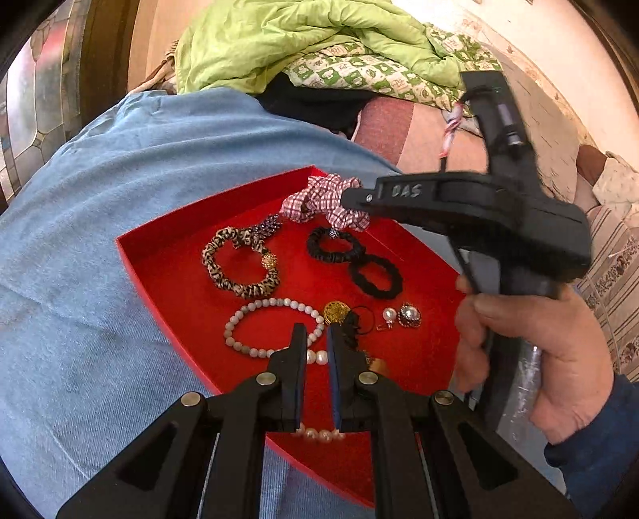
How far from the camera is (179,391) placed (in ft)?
0.388

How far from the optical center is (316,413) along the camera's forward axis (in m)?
0.136

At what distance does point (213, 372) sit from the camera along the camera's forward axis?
0.437 feet

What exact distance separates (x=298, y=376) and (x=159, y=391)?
102 mm

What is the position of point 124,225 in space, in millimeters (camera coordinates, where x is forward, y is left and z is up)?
(174, 180, 39)

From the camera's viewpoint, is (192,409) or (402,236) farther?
(402,236)

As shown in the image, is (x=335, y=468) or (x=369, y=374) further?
(x=335, y=468)

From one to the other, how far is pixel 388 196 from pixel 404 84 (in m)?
0.484

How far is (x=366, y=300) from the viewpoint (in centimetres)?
21.3

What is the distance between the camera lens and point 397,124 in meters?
0.464

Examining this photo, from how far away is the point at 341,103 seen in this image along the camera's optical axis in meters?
0.474

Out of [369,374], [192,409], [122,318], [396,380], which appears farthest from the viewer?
[396,380]

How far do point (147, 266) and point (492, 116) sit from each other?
9.78 inches

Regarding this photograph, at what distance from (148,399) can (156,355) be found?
0.031 m

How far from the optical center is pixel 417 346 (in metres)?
0.197

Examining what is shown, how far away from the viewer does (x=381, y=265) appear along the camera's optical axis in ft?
0.807

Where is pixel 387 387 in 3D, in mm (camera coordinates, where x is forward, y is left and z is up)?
(72, -23, -40)

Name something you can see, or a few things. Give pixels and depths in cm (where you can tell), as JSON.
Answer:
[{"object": "red-and-white plaid scrunchie", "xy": [320, 200], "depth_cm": 22.4}, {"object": "leopard-print scrunchie", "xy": [240, 264], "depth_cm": 19.2}, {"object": "green quilt", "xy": [280, 40]}, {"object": "red tray", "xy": [132, 256], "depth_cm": 14.8}, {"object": "white pearl strand", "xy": [318, 356]}, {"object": "blue cloth", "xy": [100, 240]}]
